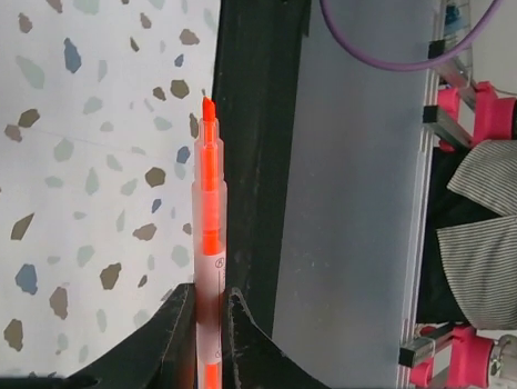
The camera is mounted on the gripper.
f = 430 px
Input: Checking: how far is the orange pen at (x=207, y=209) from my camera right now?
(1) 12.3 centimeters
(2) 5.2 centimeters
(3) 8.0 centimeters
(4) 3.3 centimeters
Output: 1
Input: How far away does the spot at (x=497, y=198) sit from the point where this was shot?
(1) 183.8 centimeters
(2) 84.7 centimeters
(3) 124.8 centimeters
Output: 2
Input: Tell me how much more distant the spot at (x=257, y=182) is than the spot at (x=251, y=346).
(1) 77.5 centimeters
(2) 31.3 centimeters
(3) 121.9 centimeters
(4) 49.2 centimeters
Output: 2
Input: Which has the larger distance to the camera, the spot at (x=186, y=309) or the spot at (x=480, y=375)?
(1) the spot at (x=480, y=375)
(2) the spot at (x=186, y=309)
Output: 1
